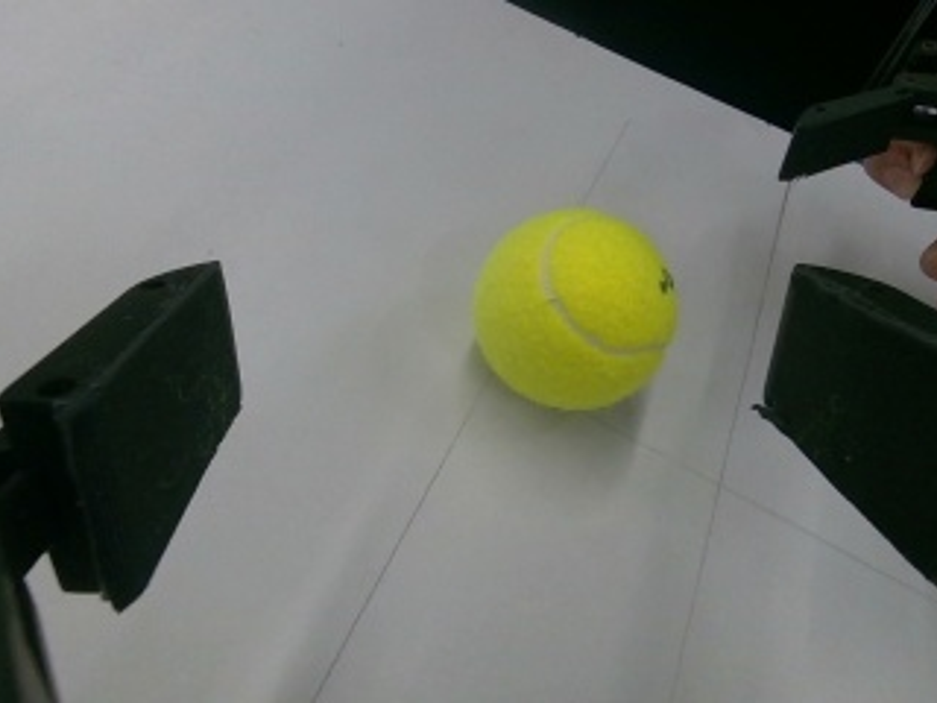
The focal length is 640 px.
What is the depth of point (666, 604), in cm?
20.1
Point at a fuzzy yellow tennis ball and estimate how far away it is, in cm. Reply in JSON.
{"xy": [578, 297], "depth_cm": 18.6}
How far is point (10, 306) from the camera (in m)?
0.206
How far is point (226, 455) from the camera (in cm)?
19.6
